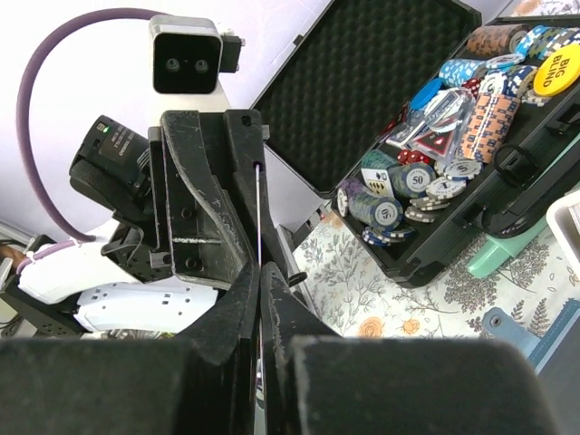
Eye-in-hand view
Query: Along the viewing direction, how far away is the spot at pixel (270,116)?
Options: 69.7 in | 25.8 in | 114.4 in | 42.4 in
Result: 25.8 in
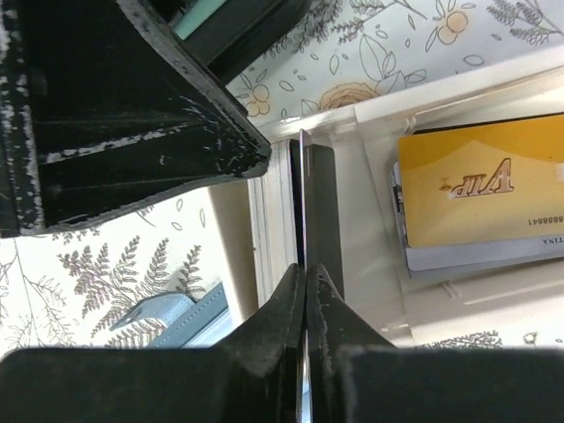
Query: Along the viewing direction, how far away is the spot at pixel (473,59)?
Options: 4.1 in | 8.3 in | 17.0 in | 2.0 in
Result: 8.3 in
